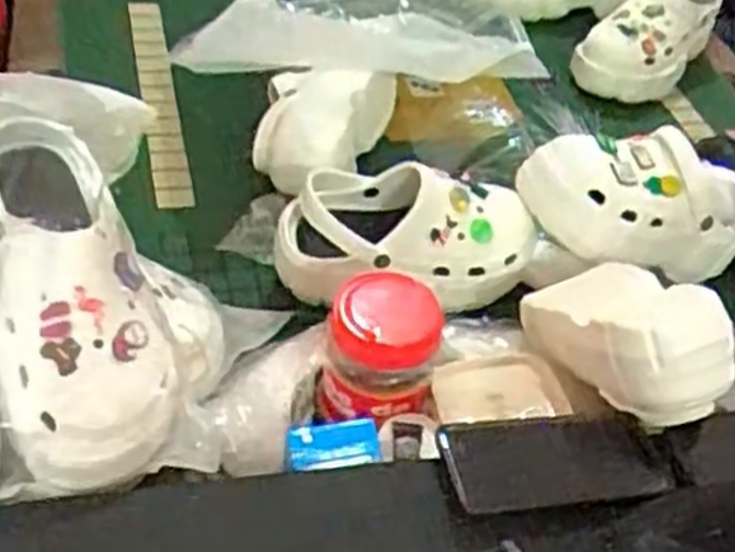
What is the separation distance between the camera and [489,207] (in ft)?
2.863

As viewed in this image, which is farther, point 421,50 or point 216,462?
point 421,50

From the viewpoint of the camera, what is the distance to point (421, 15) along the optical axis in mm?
1008

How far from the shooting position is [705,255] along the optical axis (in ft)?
3.040

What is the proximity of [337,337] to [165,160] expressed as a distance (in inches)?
12.95

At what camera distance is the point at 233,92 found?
3.548 ft

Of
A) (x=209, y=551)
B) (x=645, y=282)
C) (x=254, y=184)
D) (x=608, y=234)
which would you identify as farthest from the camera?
(x=254, y=184)

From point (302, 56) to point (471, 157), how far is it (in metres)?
0.242

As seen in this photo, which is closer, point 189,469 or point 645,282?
point 189,469

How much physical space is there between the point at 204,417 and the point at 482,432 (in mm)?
199

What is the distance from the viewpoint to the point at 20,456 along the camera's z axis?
60.9 centimetres

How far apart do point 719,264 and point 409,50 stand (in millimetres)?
386

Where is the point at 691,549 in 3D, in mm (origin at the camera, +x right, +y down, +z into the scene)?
(198, 167, 581)

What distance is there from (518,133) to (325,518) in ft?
1.864

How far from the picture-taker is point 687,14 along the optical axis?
46.82 inches

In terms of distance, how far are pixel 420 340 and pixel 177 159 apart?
37.4 cm

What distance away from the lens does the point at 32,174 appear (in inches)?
26.06

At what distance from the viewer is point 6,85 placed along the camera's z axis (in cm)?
69.6

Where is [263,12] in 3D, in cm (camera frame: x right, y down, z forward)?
(-9.5, -24.1, 86.1)

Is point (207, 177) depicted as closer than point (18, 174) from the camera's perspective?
No

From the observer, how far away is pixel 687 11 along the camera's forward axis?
1.200m

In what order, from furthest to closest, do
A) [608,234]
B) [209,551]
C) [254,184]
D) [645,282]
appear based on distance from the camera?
[254,184] > [608,234] > [645,282] > [209,551]

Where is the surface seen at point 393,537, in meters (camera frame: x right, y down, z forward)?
(0.017, 0.172, 0.627)
